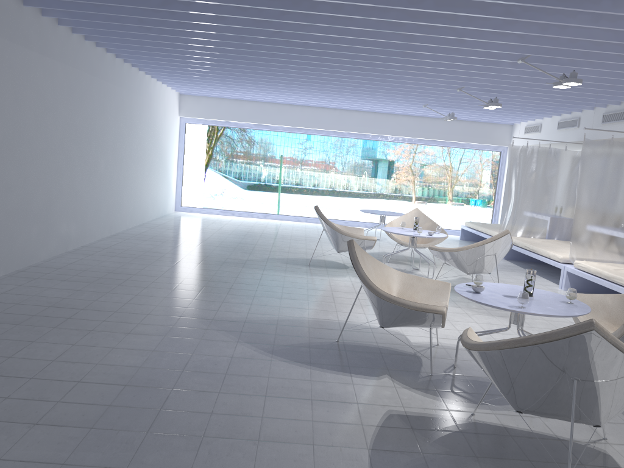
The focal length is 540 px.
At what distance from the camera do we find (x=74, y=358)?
320 centimetres

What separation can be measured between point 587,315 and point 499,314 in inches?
48.6

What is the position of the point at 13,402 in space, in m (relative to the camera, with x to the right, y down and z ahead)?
(-1.44, 0.81, 2.60)

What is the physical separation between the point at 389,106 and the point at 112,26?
582 centimetres

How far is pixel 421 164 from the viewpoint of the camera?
1323 cm

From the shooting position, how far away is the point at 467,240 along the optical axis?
1103cm

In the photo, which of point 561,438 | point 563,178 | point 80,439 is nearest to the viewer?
point 80,439

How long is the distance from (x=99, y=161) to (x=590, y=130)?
7.18 meters

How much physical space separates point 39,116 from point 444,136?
8.20 meters

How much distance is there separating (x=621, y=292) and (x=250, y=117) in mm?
7891

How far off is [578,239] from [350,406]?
16.2 ft

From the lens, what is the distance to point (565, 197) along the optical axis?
8.82 metres

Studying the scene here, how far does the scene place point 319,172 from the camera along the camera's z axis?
13219mm

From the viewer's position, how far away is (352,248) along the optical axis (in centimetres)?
377

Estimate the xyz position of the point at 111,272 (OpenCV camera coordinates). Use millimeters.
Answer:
(-2021, 391, 5457)

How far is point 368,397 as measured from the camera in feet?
9.93

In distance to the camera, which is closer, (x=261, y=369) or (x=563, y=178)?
(x=261, y=369)

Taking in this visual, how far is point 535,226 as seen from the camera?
8862 mm

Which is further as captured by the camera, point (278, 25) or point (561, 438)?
point (278, 25)

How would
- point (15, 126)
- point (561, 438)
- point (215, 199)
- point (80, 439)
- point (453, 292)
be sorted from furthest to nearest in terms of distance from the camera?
point (215, 199)
point (453, 292)
point (15, 126)
point (561, 438)
point (80, 439)

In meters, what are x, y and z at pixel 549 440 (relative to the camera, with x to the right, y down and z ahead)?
(1.18, 1.03, 2.70)

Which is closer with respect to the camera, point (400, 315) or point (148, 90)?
point (400, 315)

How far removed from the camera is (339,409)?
2.83 metres
